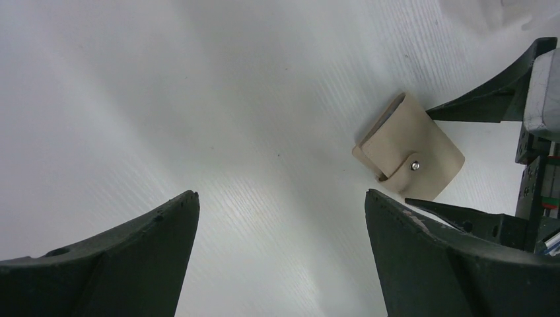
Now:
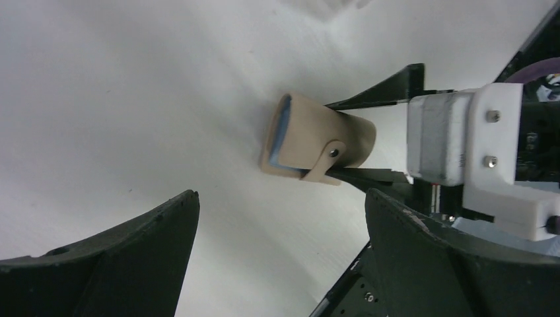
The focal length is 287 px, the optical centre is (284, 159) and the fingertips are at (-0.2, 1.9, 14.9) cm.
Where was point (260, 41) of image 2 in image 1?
[416, 47]
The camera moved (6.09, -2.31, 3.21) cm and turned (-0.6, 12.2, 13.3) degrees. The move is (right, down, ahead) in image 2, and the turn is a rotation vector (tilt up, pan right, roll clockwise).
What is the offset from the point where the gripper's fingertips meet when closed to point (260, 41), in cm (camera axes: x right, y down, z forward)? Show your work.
Same point in image 1: (416, 47)
Lens distortion: small
Corrected for the turn = (416, 47) rotated by (0.6, -12.2, -13.3) degrees = (321, 31)
Shift in x = 321 - 260 = 61 px
Pixels from centre = 321 - 284 = 37 px
Depth = (focal length * move right - pixels from centre * move ahead) / shift = (287 * 6.09 - 37 * 3.21) / 61 = (1747.83 - 118.77) / 61 = 1629.06 / 61 = 26.7 cm
Right of the camera = (x - centre x) * depth / focal length = (260 - 284) * 26.7 / 287 = -2.2 cm
Down from the camera = (y - centre y) * depth / focal length = (41 - 159) * 26.7 / 287 = -11.0 cm
Offset = (right, down, depth) - fingertips = (-2.2, -11.0, 26.7) - (-0.2, 1.9, 14.9) = (-2.0, -12.9, 11.8) cm
Would the fingertips close on that exact spot? no
